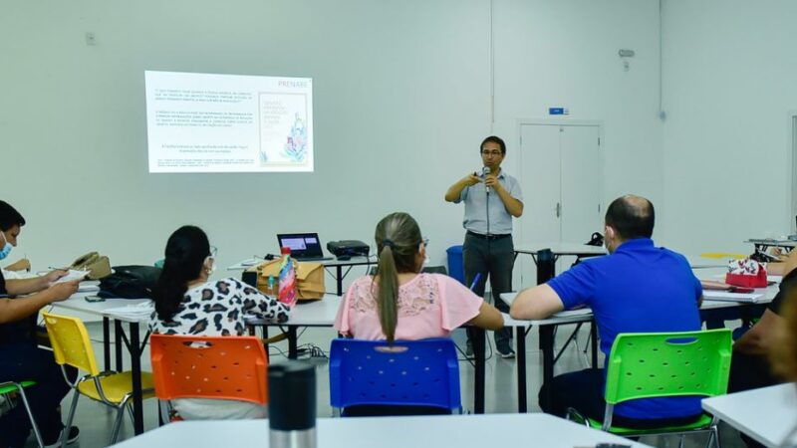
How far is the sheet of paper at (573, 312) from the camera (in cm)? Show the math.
Opposite edges: (555, 314), (591, 310)
Real size ≈ 13.3 cm
Size in the image = √((591 - 555)² + (314 - 310)²) = 36 px
Focal length ≈ 630 px
Depth = focal length × real size / size in the image = 630 × 13.3 / 36 = 232.8 cm
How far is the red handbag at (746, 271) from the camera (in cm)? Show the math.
Opposite edges: (725, 273), (767, 273)
Real size ≈ 18.5 cm
Size in the image = 767 - 725 = 42 px
Depth = focal length × real size / size in the image = 630 × 18.5 / 42 = 277.5 cm
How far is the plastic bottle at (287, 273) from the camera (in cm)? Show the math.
Opposite edges: (288, 247), (287, 305)
Real size ≈ 24.7 cm
Size in the image = √((288 - 287)² + (305 - 247)²) = 58 px
Depth = focal length × real size / size in the image = 630 × 24.7 / 58 = 268.3 cm
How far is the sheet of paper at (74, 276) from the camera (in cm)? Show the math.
Opposite edges: (55, 282), (88, 271)
Real size ≈ 17.7 cm
Size in the image = √((88 - 55)² + (282 - 271)²) = 35 px
Depth = focal length × real size / size in the image = 630 × 17.7 / 35 = 318.6 cm
